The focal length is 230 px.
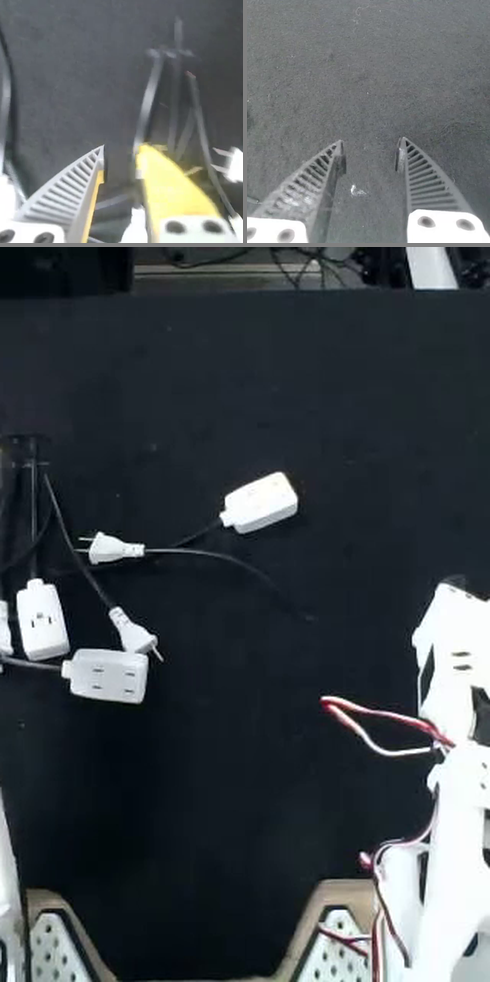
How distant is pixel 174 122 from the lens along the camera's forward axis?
0.534 ft

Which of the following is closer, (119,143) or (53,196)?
(53,196)

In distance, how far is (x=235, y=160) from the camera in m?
0.17

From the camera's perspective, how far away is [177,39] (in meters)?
0.15

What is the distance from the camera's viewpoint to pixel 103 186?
177 millimetres

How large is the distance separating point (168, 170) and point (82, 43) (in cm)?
9.7

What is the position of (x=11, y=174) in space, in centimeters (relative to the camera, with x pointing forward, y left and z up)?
(17.8, 8.3, -4.0)

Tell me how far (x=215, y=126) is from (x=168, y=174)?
0.07m

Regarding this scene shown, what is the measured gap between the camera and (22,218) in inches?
3.13

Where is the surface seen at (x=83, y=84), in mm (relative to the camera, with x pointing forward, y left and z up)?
(157, 26, 25)

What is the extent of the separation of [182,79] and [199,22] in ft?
0.12

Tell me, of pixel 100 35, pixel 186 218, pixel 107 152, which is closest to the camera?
pixel 186 218

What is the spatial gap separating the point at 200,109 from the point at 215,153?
3.6 centimetres

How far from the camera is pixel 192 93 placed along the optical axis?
15.7 cm

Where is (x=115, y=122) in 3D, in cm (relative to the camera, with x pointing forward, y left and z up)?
(16.4, 0.4, -0.1)

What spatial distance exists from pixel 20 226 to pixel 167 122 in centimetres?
11.5

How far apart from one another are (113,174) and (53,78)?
8.1cm

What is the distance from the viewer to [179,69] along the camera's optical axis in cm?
15.3

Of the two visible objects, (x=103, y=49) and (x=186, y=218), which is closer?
(x=186, y=218)

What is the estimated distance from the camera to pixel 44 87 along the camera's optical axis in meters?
0.16

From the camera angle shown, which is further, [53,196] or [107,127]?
[107,127]

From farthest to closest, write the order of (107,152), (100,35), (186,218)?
(107,152), (100,35), (186,218)

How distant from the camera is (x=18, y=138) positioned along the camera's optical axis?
0.17m
